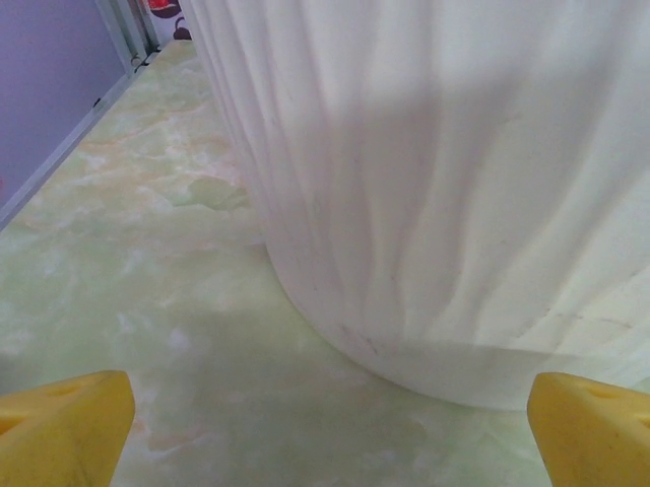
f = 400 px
Tell me the distance from the viewpoint to the spot at pixel (111, 465). [mm] Return JSON. -> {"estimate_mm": 88}
Estimate depth: the spot at pixel (87, 236). [mm] Return JSON. -> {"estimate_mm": 226}
Need depth of the spot at pixel (193, 466) from the camera. [mm] Return JSON. -> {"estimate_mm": 148}
Say the depth of the spot at pixel (585, 198). [mm] Return JSON. -> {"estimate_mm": 61}
